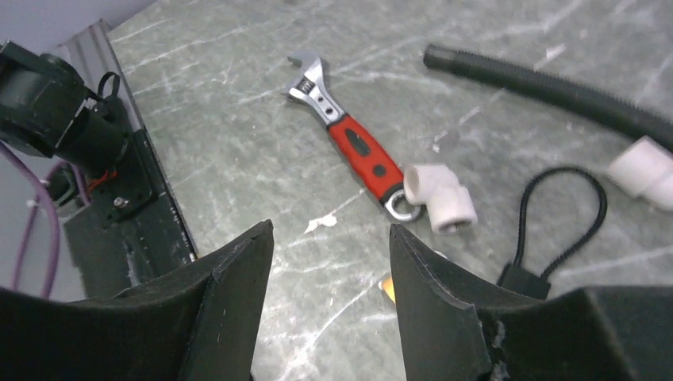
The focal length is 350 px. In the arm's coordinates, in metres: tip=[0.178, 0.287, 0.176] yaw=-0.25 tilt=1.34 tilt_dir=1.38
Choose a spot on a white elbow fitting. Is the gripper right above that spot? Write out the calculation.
White elbow fitting: pixel (433, 188)
Where the gripper would land: (385, 294)
Offset right in the image ≈ 0.049 m
Offset up in the image ≈ 0.078 m
Image right, in the arm's axes = (cos(yaw), sin(yaw)) = (cos(-0.25), sin(-0.25)) = (0.969, -0.247)
Image up, in the arm's axes = (-sin(yaw), cos(yaw)) = (0.247, 0.969)
Move = offset right × image right + offset up × image up = 0.049 × (0.969, -0.247) + 0.078 × (0.247, 0.969) = (0.067, 0.063) m
New position = tip + move = (0.178, 0.287) + (0.067, 0.063) = (0.245, 0.350) m
Length of the move = √(0.067² + 0.063²) = 0.092 m
Lined up (within 0.02 m)? 0.092 ≥ 0.02, so no
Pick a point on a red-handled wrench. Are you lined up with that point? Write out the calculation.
Red-handled wrench: pixel (374, 167)
Where the gripper would land: (385, 294)
Offset right in the image ≈ -0.002 m
Offset up in the image ≈ 0.115 m
Image right, in the arm's axes = (cos(yaw), sin(yaw)) = (cos(-0.25), sin(-0.25)) = (0.969, -0.247)
Image up, in the arm's axes = (-sin(yaw), cos(yaw)) = (0.247, 0.969)
Move = offset right × image right + offset up × image up = -0.002 × (0.969, -0.247) + 0.115 × (0.247, 0.969) = (0.026, 0.112) m
New position = tip + move = (0.178, 0.287) + (0.026, 0.112) = (0.204, 0.399) m
Length of the move = √(0.026² + 0.112²) = 0.115 m
Lined up (within 0.02 m)? 0.115 ≥ 0.02, so no
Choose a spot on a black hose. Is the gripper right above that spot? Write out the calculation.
Black hose: pixel (594, 105)
Where the gripper would land: (385, 294)
Offset right in the image ≈ 0.197 m
Offset up in the image ≈ 0.151 m
Image right, in the arm's axes = (cos(yaw), sin(yaw)) = (cos(-0.25), sin(-0.25)) = (0.969, -0.247)
Image up, in the arm's axes = (-sin(yaw), cos(yaw)) = (0.247, 0.969)
Move = offset right × image right + offset up × image up = 0.197 × (0.969, -0.247) + 0.151 × (0.247, 0.969) = (0.228, 0.098) m
New position = tip + move = (0.178, 0.287) + (0.228, 0.098) = (0.406, 0.385) m
Length of the move = √(0.228² + 0.098²) = 0.248 m
Lined up (within 0.02 m)? 0.248 ≥ 0.02, so no
